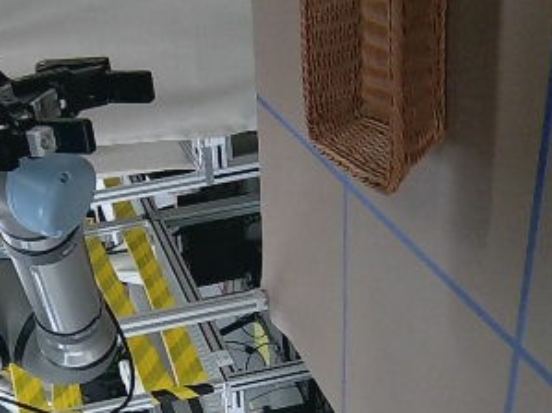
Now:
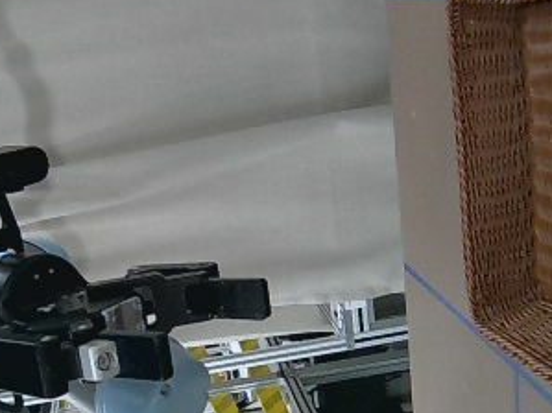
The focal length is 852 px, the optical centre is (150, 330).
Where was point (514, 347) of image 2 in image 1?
[339, 157]
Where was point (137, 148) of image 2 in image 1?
out of view
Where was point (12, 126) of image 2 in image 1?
out of view
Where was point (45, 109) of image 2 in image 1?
out of view
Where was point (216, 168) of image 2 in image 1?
[81, 1]
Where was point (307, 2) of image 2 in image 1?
out of view
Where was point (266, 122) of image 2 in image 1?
out of view
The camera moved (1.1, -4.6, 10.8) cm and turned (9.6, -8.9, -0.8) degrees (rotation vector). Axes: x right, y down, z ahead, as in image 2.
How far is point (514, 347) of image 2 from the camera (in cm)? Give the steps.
In image 1: (339, 157)
Lens distortion: small
With the camera's turn undone = (339, 157) rotated by (-9.6, 8.9, 0.8) degrees = (480, 301)
Disparity in y = 301 − 347 = -46 px
Pixels from centre = 301 − 330 = -29 px
Depth = (focal length × move down − pixels from centre × move ahead) / disparity = (852 × (-4.6) − (-29) × 10.8) / (-46) = (-3919.2 − (-313.2)) / (-46) = -3606 / (-46) = 78.4 cm
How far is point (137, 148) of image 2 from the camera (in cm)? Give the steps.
In image 1: out of view, so can't triangulate
Depth ≈ 181.0 cm
